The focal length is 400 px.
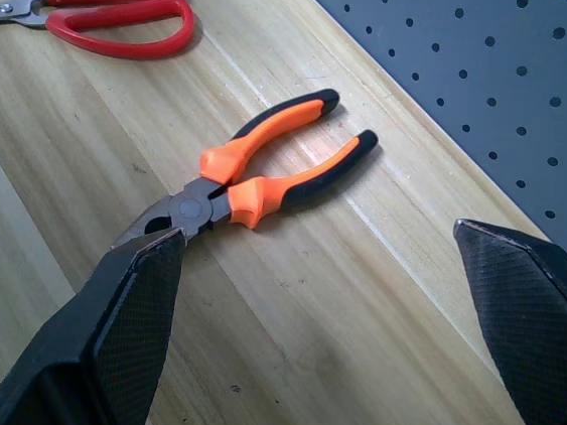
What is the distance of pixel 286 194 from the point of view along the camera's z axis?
19.6 centimetres

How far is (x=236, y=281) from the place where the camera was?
0.604ft

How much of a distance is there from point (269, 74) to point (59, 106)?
125 mm

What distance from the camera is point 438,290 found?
0.21m

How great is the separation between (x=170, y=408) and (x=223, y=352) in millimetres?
29

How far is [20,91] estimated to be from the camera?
0.20 meters

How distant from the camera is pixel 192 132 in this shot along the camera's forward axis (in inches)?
8.65

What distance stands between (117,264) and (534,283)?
0.252 ft

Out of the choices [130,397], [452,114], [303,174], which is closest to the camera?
[130,397]

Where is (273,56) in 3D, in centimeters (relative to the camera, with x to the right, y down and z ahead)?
(-0.7, -10.5, 26.8)

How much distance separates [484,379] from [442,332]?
0.03 m

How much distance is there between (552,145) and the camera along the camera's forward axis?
225mm

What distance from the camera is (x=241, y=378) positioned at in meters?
0.17

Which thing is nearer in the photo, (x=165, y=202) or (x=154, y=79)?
(x=165, y=202)

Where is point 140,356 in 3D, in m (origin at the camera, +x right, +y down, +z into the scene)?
(-0.026, 0.026, 0.072)

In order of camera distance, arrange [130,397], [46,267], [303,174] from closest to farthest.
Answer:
1. [130,397]
2. [46,267]
3. [303,174]

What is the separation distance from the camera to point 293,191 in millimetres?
198

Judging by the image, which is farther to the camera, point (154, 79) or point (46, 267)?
point (154, 79)

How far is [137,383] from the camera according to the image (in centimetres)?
7.1

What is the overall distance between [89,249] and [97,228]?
0.01m

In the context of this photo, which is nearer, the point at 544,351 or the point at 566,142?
the point at 544,351

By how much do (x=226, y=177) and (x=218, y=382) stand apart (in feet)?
0.30

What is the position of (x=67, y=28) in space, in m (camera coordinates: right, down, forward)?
(-0.122, -0.105, 0.224)
